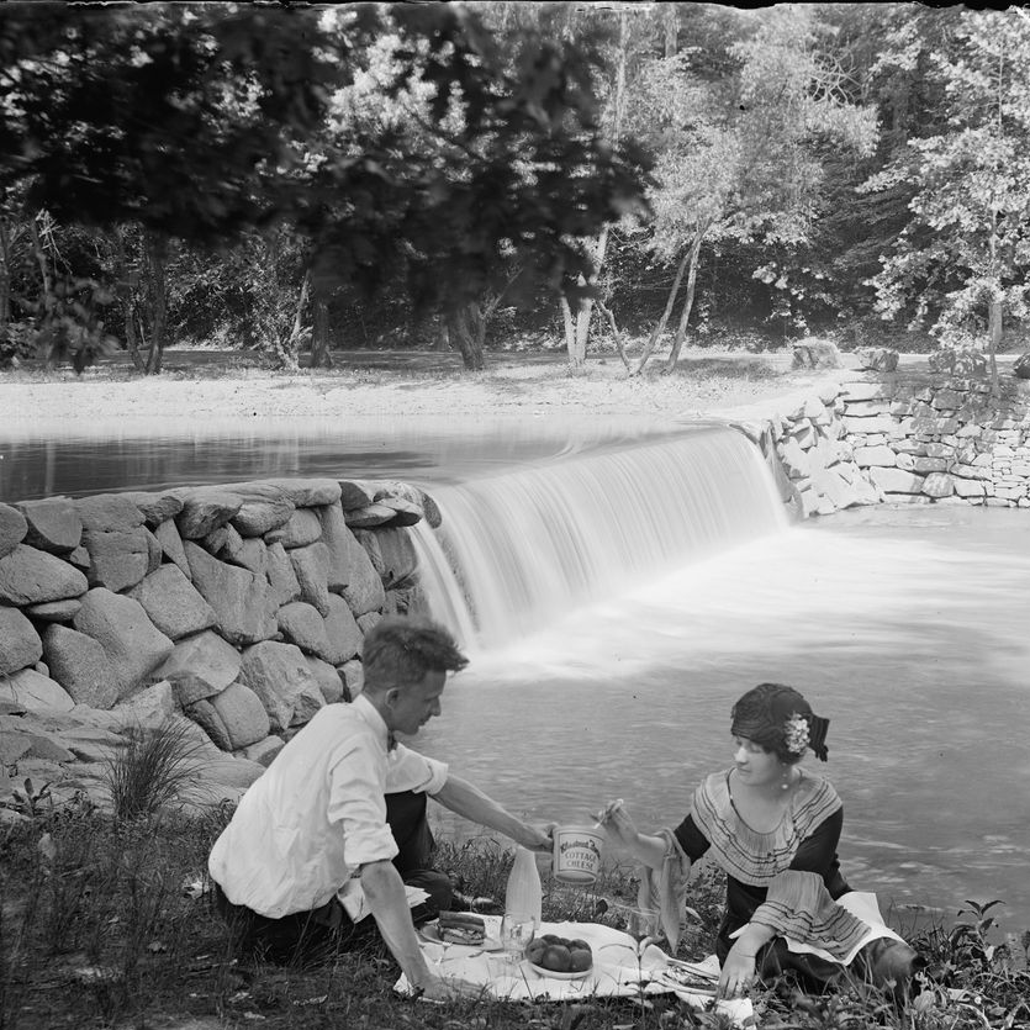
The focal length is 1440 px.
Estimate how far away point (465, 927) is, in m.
3.789
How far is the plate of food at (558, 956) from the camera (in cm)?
354.1
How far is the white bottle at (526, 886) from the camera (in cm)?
376.6
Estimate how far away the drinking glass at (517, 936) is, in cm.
368.2
